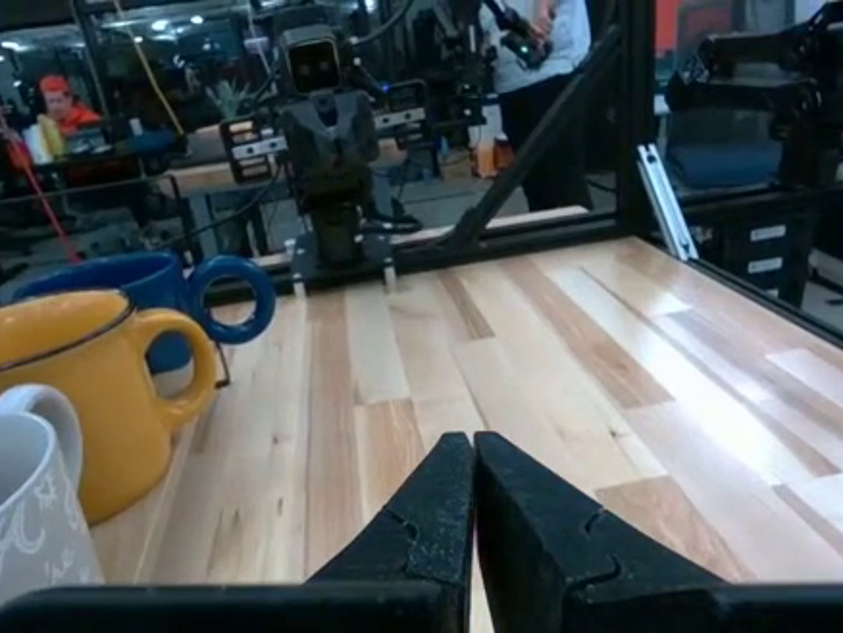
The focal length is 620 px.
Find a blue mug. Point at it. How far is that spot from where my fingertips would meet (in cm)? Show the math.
Where the fingertips would meet: pixel (469, 460), depth ≈ 11.0 cm
Blue mug: pixel (160, 272), depth ≈ 42.1 cm
Ahead = object depth − fingertip depth = 42.1 − 11.0 = 31.1 cm
Right of the fingertips ≈ -18.0 cm
Down from the fingertips ≈ -7.3 cm
Straight-line distance = √(ahead² + right² + down²) = √(31.1² + (-18.0)² + (-7.3)²) = 36.7 cm
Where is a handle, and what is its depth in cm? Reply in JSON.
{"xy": [156, 320], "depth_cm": 34.6}
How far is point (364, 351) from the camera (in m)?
0.58
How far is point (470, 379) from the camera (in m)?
0.51
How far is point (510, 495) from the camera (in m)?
0.08
